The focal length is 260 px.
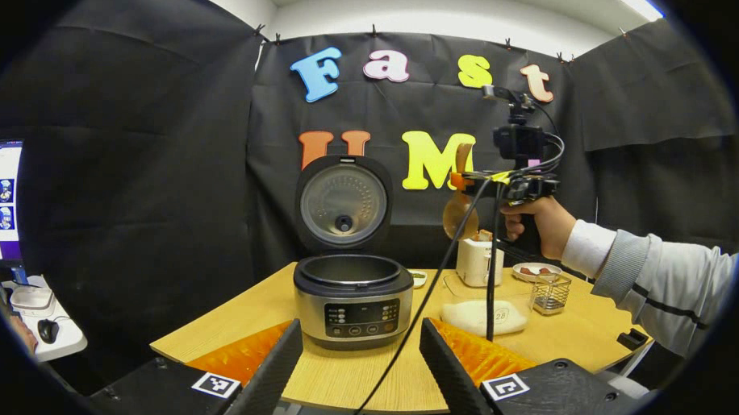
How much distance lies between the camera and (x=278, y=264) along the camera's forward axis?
43.92 inches

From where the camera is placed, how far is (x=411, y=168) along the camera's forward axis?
3.577 feet

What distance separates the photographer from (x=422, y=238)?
109.3 centimetres

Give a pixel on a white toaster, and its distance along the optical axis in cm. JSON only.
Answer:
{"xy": [474, 262], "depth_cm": 73.8}

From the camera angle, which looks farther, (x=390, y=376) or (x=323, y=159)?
(x=323, y=159)

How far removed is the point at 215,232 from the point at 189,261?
181 mm

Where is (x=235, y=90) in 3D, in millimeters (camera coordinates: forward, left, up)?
(954, 612, 612)

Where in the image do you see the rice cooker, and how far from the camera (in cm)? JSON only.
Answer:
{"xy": [352, 306], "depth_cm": 39.4}

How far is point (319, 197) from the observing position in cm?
64.0

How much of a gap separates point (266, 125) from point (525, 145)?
1092mm

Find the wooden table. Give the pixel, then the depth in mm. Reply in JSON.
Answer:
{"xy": [244, 322], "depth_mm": 459}

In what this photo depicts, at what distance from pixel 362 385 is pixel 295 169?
3.203 ft

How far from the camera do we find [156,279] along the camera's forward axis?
653mm

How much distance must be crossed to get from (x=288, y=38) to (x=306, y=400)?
169.7 centimetres

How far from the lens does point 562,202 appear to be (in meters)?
0.954

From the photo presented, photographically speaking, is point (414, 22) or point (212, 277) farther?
point (414, 22)

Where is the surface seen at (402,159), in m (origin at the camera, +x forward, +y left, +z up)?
(1.093, -0.142, 0.234)

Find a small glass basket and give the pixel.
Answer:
[552,294]

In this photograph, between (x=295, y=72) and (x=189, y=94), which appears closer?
(x=189, y=94)

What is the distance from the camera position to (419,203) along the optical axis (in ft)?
3.592

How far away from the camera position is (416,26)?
1104mm
